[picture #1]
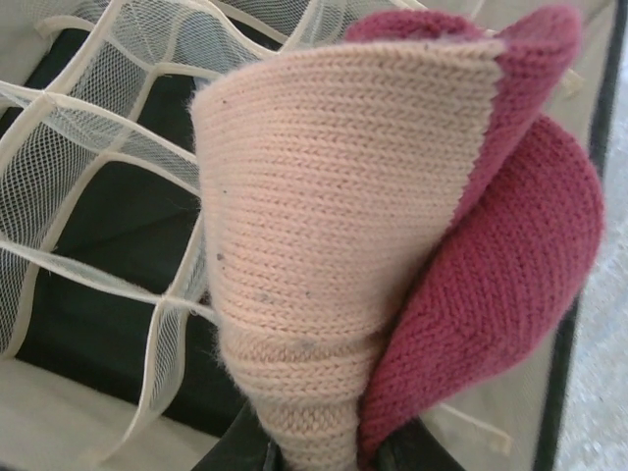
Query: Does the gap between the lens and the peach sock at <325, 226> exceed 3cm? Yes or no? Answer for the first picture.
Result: Yes
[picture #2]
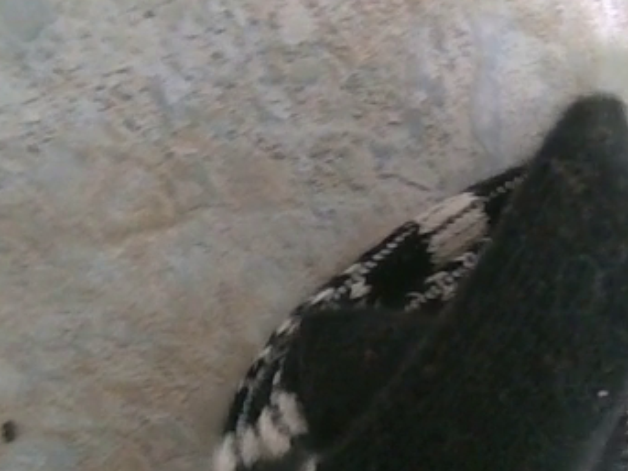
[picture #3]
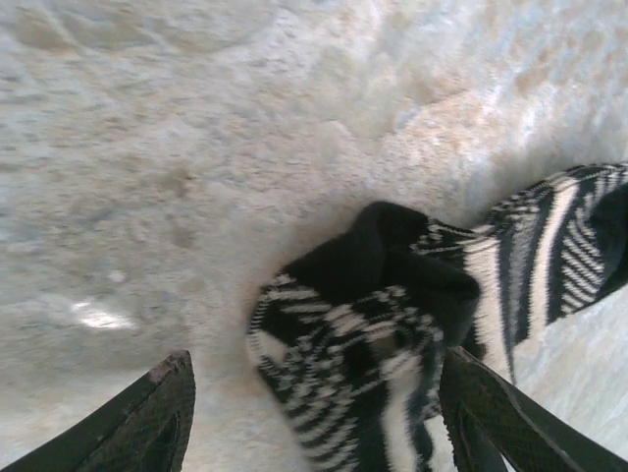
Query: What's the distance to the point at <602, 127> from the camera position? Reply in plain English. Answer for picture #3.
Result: Looking through the camera, the point at <602, 127> is about 15.7cm away.
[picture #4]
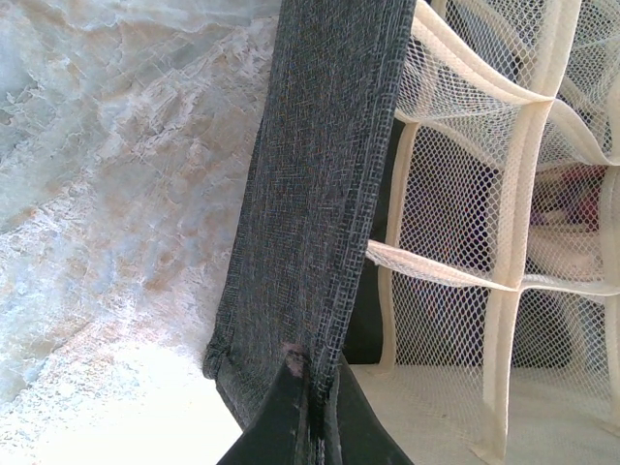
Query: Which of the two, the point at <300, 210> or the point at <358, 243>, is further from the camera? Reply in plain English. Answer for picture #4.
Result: As for the point at <300, 210> and the point at <358, 243>, the farther away is the point at <300, 210>.
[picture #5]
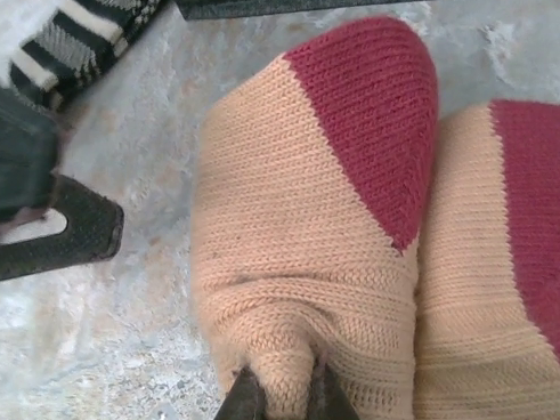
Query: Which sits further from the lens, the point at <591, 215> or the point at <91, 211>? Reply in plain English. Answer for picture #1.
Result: When the point at <91, 211> and the point at <591, 215> are compared by camera distance, the farther is the point at <91, 211>.
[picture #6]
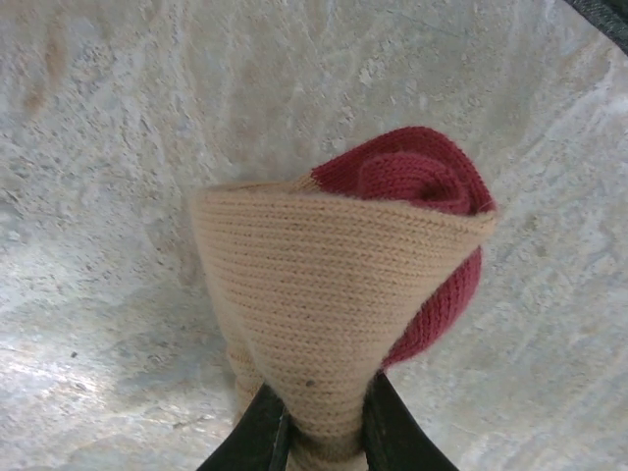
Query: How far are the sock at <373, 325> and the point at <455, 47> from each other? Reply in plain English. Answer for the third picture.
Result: The distance of the sock at <373, 325> from the point at <455, 47> is about 8.0cm.
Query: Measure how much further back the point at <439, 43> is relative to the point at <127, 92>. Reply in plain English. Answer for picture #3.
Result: Relative to the camera, the point at <439, 43> is deeper than the point at <127, 92> by 3.0cm.
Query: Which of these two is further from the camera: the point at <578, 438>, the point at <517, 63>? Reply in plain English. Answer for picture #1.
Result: Comparing the point at <517, 63> and the point at <578, 438>, the more distant object is the point at <578, 438>.
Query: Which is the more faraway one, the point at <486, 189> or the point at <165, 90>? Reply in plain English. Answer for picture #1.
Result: Of the point at <486, 189> and the point at <165, 90>, the one farther from the camera is the point at <165, 90>.
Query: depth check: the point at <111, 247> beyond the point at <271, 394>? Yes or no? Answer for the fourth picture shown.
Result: Yes
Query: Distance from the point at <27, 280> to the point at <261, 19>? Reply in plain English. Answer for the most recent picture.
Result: Taking depth into account, the point at <261, 19> and the point at <27, 280> are 10.3cm apart.
